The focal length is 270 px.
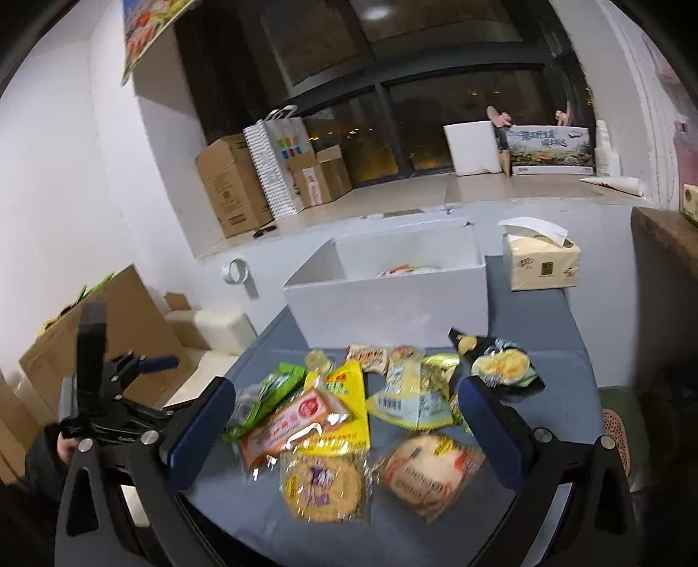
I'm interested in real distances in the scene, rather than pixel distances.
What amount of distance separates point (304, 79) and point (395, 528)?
142.1 centimetres

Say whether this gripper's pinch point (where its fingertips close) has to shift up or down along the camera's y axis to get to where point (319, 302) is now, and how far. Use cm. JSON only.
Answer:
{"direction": "up", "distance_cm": 3.6}

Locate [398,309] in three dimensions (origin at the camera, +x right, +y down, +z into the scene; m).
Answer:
(0.070, 0.009, 0.339)

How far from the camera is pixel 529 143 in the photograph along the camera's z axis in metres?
0.541

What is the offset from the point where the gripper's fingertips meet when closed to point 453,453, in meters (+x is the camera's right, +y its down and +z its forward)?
(0.100, 0.103, 0.074)

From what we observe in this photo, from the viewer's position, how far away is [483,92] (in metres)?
0.671

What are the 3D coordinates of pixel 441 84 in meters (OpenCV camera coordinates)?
(0.372, -0.830, 0.720)

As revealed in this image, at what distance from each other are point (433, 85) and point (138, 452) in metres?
1.181

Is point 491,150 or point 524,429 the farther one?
point 491,150

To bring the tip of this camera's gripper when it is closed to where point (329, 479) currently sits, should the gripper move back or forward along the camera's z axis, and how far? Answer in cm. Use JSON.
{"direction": "forward", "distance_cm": 8.8}

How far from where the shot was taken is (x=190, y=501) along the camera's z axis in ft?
0.740

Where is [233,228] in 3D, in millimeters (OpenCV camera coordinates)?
(-457, -303, 1015)

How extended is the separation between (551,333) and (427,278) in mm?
207

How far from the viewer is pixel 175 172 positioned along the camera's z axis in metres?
0.814

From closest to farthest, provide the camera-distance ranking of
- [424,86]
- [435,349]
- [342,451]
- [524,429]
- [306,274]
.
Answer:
[524,429], [342,451], [435,349], [306,274], [424,86]

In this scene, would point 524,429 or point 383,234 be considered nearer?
point 524,429

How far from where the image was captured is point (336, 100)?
898 mm

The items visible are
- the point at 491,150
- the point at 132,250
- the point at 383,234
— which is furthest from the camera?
the point at 132,250

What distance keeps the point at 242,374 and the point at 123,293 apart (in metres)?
0.647

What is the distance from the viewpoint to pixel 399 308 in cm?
33.7

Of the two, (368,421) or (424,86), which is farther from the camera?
(424,86)

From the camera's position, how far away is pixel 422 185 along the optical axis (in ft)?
2.538

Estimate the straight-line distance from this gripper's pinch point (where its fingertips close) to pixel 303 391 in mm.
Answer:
209

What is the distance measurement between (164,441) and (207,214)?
1.126 m

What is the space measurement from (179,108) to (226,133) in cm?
31.7

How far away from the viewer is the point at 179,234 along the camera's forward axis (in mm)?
894

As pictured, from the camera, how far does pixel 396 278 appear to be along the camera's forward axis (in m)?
0.315
